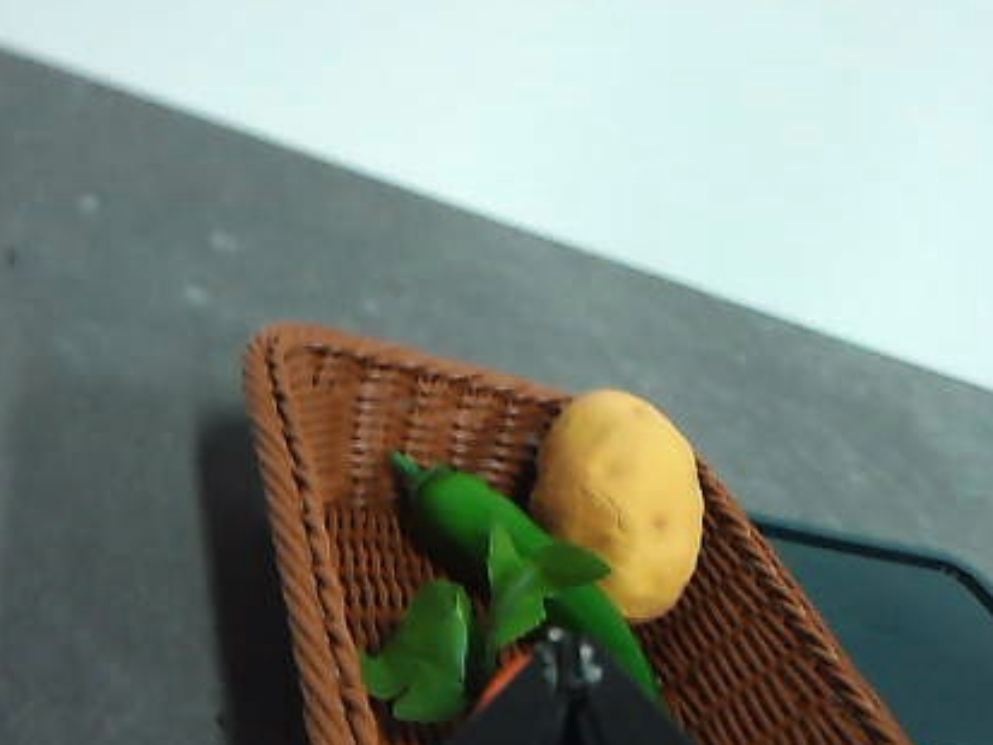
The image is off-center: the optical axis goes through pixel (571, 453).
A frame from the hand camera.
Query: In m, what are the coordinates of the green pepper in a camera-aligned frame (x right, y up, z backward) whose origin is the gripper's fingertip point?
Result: (-0.041, 0.008, -0.250)
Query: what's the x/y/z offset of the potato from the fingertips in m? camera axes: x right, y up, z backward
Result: (0.017, 0.012, -0.252)
